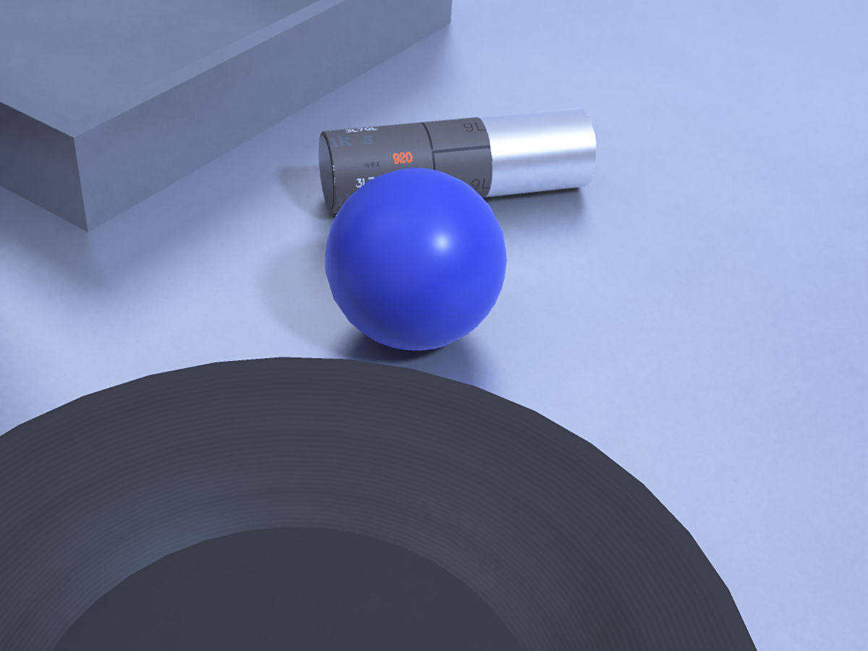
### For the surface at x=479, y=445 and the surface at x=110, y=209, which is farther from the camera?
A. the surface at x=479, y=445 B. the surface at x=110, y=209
B

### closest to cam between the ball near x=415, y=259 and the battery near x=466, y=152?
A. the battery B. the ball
B

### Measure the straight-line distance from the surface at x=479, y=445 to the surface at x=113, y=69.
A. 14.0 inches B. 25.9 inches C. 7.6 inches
C

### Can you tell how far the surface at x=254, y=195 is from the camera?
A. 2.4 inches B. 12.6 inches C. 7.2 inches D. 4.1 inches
B

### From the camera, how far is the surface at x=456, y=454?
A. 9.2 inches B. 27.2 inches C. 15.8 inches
A

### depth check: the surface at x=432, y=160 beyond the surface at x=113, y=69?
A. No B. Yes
A

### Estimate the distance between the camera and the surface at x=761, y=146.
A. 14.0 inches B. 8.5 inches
A

